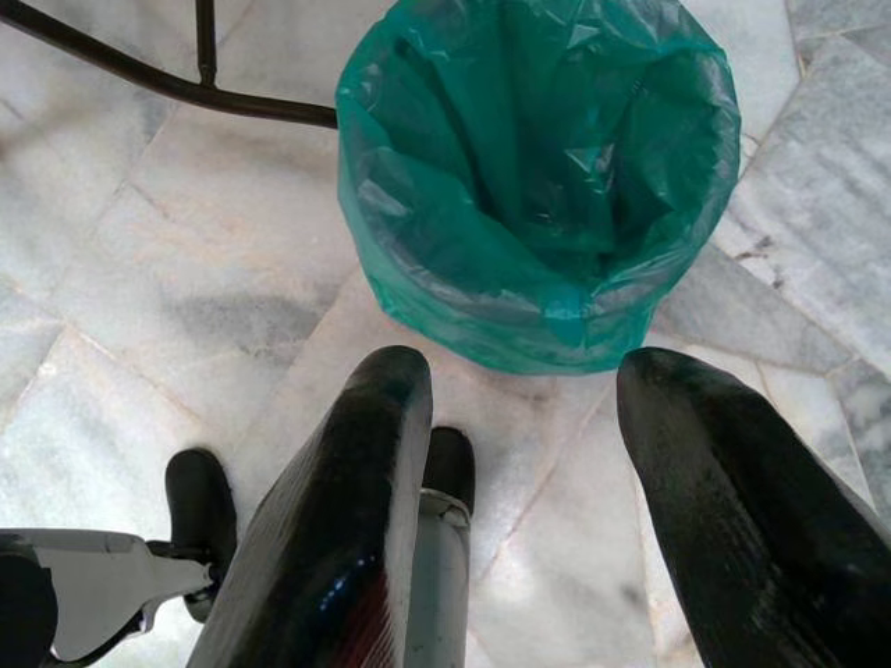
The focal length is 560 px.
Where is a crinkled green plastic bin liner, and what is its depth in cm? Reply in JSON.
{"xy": [542, 180], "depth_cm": 55.5}
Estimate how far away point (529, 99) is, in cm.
46.0
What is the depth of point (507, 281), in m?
0.376
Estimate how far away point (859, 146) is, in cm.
66.5
